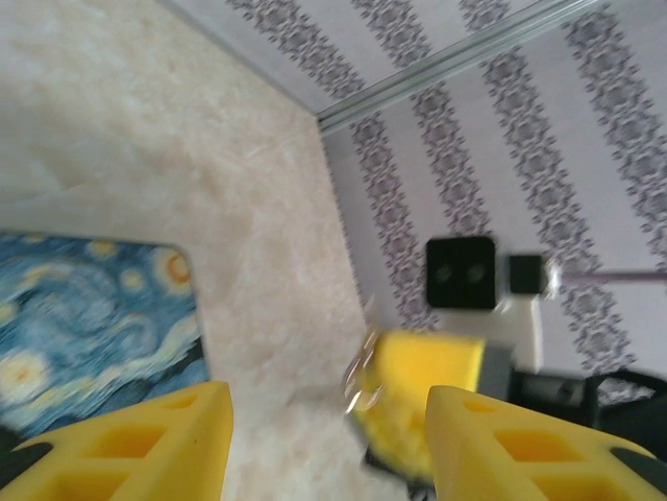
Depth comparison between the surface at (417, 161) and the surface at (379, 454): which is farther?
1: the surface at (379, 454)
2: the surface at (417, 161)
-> 2
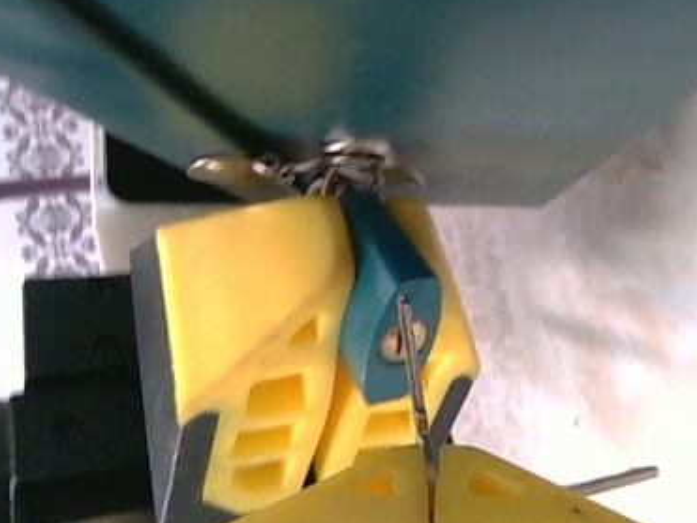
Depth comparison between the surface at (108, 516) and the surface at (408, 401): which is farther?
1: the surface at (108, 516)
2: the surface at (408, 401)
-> 1
